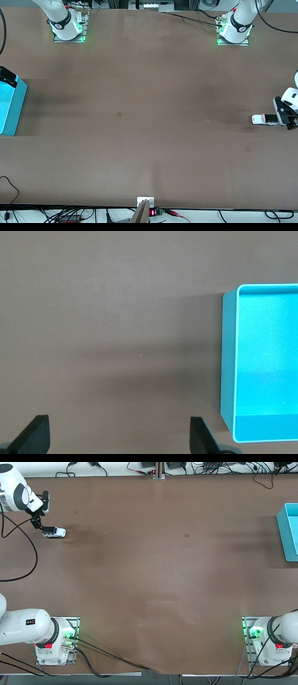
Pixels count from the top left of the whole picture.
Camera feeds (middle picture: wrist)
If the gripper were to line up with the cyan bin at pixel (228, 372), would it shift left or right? Right.
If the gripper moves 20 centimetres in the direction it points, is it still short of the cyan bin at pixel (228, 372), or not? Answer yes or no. Yes.
